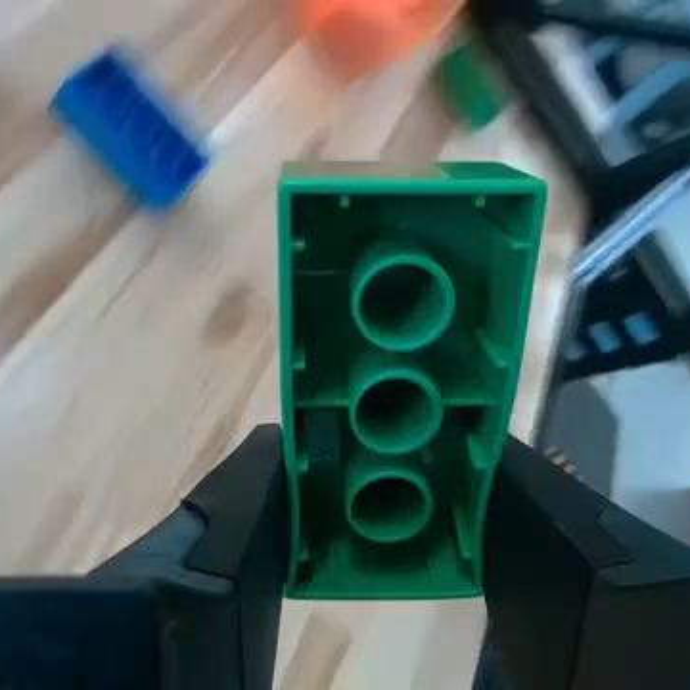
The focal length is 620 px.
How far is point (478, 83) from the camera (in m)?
0.49
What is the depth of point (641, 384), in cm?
308.3
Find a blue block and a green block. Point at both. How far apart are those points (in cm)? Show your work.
Blue block: at (115, 114), depth ≈ 26.6 cm
Green block: at (409, 238), depth ≈ 8.5 cm
Gap across the image ≈ 13.3 cm
Depth gap = 26.6 - 8.5 = 18.1 cm
Straight-line distance = √(gap across the image² + depth gap²) = √(13.3² + 18.1²) = 22.5 cm
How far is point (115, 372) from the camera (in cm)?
26.1
